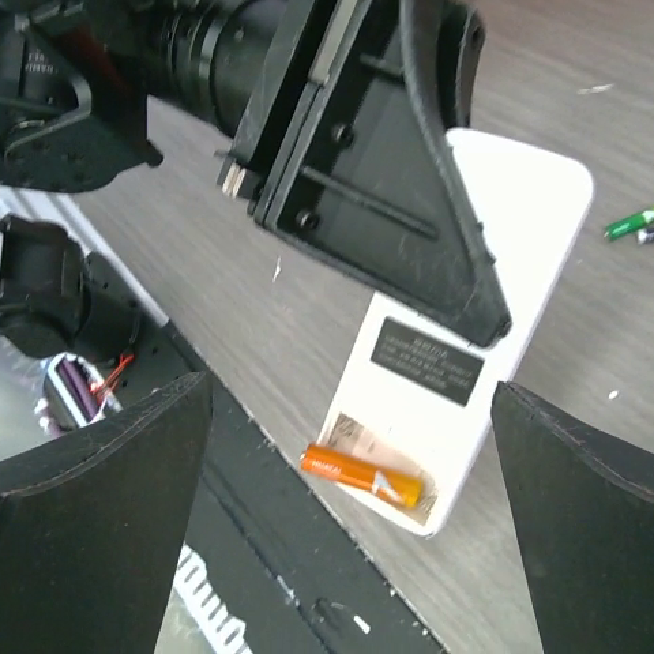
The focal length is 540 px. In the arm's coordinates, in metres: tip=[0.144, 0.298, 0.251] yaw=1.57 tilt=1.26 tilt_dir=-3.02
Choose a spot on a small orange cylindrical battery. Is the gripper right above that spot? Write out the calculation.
Small orange cylindrical battery: pixel (399, 489)
Going straight down, the gripper lands at: (392, 416)
Error right in the picture ≈ -0.001 m
Error up in the picture ≈ -0.024 m
Picture right, in the arm's axes = (cos(yaw), sin(yaw)) = (cos(1.57), sin(1.57)) = (0.001, 1.000)
Picture up, in the arm's axes = (-sin(yaw), cos(yaw)) = (-1.000, 0.001)
Move = error right × picture right + error up × picture up = -0.001 × (0.001, 1.000) + (-0.024) × (-1.000, 0.001) = (0.024, -0.001) m
Goal = tip + move = (0.144, 0.298) + (0.024, -0.001) = (0.168, 0.297) m
Length of the move = √(0.024² + (-0.001)²) = 0.024 m
Lined up (within 0.02 m)? 0.024 ≥ 0.02, so no
